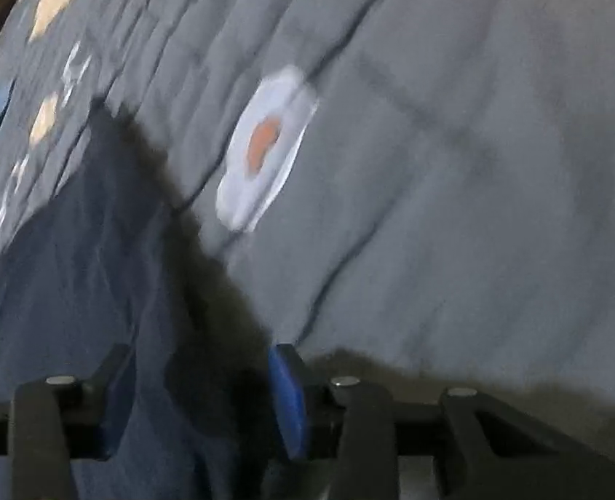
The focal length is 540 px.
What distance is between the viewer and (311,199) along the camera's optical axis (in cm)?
18.4

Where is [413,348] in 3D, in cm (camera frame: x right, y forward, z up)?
(2.8, 14.0, -2.6)

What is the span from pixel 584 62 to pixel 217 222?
0.499ft

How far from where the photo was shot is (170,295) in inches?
7.89

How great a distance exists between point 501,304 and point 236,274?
0.104m

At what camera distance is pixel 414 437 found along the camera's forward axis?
93mm

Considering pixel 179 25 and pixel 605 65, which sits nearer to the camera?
pixel 605 65

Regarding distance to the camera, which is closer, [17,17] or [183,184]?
[183,184]

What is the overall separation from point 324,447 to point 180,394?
0.268 feet

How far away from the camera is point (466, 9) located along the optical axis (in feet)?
0.523

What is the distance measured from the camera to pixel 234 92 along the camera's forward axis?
0.250 m

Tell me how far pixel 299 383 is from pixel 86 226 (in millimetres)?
202

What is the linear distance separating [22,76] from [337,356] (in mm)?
736

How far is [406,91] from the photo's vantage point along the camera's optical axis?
16.8 centimetres

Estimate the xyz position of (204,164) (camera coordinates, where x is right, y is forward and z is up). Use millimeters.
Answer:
(-47, 247, 40)

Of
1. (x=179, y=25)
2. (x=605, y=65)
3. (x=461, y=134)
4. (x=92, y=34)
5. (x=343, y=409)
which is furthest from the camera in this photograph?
(x=92, y=34)

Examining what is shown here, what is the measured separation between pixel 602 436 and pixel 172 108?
26.7cm

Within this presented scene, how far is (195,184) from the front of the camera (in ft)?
0.801

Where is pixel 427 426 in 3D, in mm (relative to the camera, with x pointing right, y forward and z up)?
(22, 93, -31)

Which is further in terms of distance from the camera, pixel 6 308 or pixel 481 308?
pixel 6 308

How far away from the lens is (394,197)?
15.9 centimetres

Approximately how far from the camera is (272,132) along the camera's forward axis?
21.2 centimetres

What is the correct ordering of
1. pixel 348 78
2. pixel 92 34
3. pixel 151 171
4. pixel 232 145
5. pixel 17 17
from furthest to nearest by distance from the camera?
pixel 17 17, pixel 92 34, pixel 151 171, pixel 232 145, pixel 348 78
